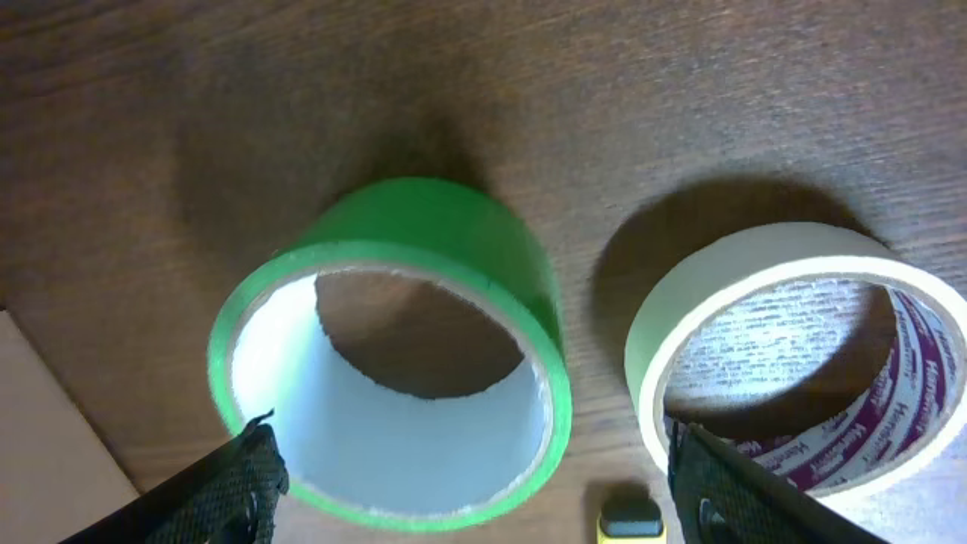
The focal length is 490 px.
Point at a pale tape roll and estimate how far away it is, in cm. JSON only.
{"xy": [871, 446], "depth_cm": 15.4}
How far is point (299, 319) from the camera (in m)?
0.16
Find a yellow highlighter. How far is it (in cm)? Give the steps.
Pixel: (629, 519)
Opposite edges: (599, 519), (661, 519)
Apparent size = 661 - 599 = 62 px
Physical size ≈ 2.3 cm
Distance from the camera = focal length · physical size / apparent size = 490 · 2.3 / 62 = 18.2 cm
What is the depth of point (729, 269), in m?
0.13
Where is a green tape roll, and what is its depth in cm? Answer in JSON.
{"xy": [408, 463], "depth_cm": 15.6}
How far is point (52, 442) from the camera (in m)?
0.19
